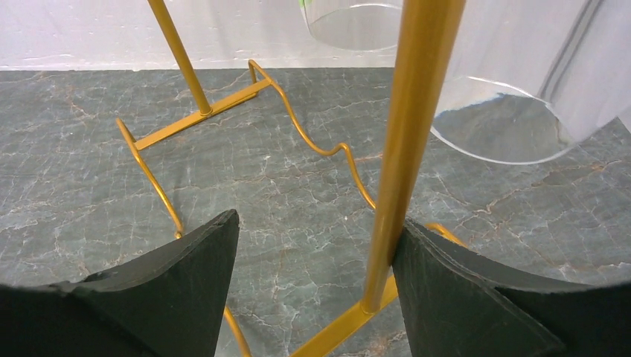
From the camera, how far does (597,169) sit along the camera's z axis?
30.1 cm

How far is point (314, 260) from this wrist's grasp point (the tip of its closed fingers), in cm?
12.0

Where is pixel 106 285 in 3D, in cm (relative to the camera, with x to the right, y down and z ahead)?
(-4.1, 2.1, 6.3)

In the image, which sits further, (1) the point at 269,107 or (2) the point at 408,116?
(1) the point at 269,107

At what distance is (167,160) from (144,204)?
0.183 ft

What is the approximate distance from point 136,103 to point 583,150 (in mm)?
502

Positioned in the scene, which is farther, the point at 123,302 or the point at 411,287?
the point at 411,287

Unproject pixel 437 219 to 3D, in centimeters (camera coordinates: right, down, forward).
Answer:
(10.6, 3.5, 27.7)

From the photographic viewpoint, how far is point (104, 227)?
29.0cm

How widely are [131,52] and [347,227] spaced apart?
15.50 inches

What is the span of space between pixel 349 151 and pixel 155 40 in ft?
1.08

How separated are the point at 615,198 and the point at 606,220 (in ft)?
0.09

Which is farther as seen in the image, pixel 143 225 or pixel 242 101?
pixel 242 101

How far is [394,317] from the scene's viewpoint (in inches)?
9.06

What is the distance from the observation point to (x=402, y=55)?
0.06 m

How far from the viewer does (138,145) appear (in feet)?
1.15

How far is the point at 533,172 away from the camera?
0.991 ft

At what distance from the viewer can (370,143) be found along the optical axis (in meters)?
0.34

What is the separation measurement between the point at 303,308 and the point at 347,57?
32.7 centimetres

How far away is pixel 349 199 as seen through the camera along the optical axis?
0.967ft

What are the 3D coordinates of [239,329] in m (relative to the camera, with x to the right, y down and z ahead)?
(-0.054, 0.108, 0.231)

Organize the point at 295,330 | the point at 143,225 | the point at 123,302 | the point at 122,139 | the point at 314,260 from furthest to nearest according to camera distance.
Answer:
the point at 122,139, the point at 143,225, the point at 314,260, the point at 295,330, the point at 123,302

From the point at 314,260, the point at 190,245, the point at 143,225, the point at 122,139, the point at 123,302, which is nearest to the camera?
the point at 123,302

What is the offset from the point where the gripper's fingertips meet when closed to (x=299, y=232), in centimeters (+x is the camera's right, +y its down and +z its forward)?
(-1.1, 2.8, 12.7)

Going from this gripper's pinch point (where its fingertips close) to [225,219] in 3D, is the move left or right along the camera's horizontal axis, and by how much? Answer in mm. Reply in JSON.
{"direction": "left", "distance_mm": 34}

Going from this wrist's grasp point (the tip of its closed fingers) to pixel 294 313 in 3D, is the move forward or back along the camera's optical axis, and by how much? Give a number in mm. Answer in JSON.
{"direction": "forward", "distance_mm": 86}

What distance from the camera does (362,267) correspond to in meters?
0.25
